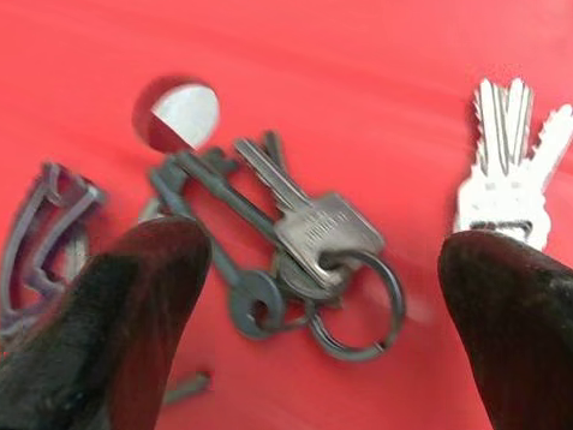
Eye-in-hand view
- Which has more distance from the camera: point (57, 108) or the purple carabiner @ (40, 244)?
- Point (57, 108) is deeper.
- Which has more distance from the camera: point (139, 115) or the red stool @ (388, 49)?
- Point (139, 115) is deeper.
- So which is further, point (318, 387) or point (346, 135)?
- Point (346, 135), by depth.
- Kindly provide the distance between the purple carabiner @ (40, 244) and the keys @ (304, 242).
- Roughly 0.085 metres.
